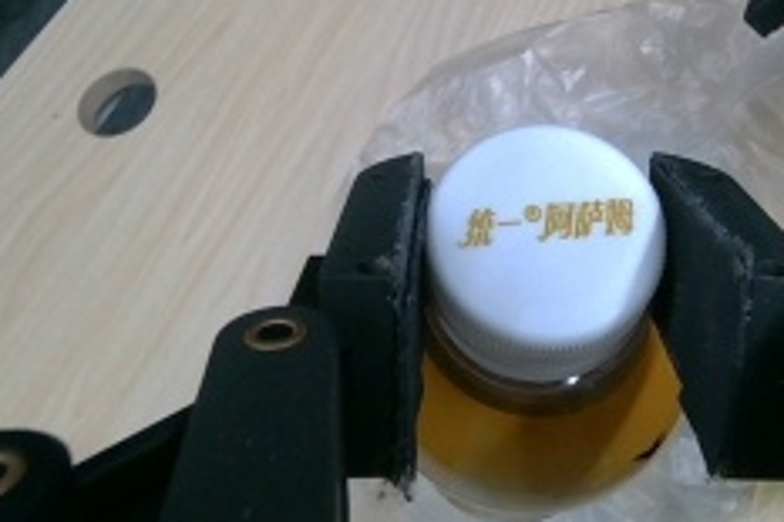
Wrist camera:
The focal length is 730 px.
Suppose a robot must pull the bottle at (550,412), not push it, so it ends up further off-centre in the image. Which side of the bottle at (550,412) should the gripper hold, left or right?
right
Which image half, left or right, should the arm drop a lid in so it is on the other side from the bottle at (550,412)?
left
